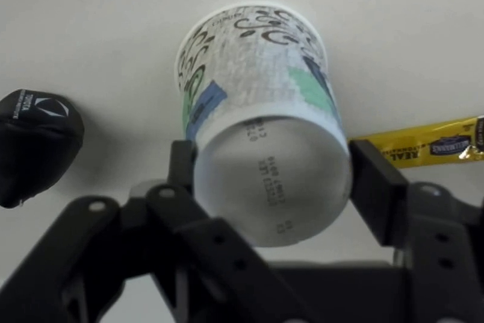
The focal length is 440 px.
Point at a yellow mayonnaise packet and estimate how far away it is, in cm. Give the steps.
Pixel: (433, 142)
Edges: (424, 125), (429, 165)
Span in the image = sqrt((429 - 424)**2 + (165 - 125)**2) = 40 px
True span ~ 2.6 cm
Depth = focal length * true span / span in the image = 440 * 2.6 / 40 = 28.6 cm
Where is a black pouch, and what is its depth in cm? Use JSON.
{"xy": [32, 146], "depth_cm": 23.1}
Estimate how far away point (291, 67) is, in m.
0.178
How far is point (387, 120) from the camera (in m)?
0.272
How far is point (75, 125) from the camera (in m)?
0.257
